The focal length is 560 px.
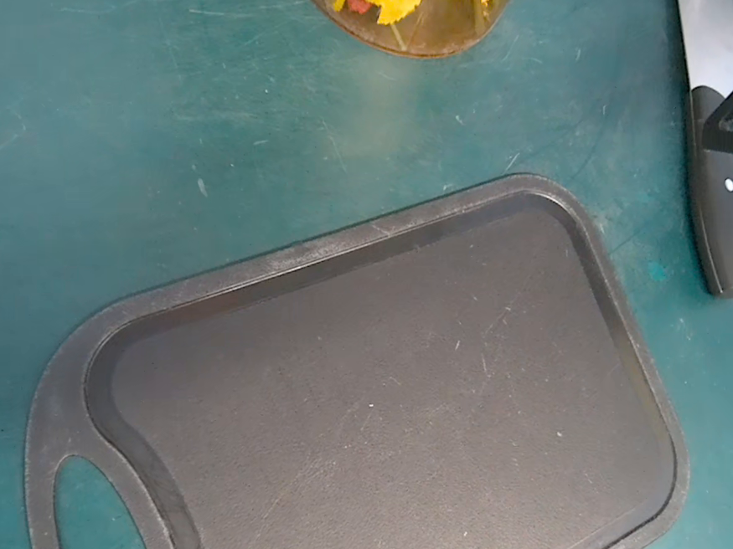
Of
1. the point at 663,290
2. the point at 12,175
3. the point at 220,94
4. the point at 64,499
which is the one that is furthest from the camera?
the point at 663,290

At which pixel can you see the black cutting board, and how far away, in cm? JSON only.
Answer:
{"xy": [391, 471], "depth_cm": 26.2}

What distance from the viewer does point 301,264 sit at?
278mm

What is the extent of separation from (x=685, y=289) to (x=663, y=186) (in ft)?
0.203

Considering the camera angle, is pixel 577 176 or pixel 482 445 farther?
pixel 577 176

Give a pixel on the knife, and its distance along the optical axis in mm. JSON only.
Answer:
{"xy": [721, 227], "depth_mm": 327}

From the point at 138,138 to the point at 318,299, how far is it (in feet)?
0.357

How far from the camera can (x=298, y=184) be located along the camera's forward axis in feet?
0.954

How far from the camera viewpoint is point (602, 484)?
0.284 m

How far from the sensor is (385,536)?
25.3cm

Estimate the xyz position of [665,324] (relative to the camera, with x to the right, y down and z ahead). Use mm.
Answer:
(177, 29, 319)

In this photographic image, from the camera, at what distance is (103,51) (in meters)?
0.286

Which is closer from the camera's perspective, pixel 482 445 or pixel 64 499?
pixel 64 499

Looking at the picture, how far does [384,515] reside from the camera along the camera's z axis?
256 mm

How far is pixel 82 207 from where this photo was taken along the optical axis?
0.265 metres

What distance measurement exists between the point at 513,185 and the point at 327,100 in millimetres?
110

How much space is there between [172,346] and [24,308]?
0.199ft

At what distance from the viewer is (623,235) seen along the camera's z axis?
1.077 ft

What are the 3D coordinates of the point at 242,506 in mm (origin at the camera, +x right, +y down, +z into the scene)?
(-54, 97, 244)
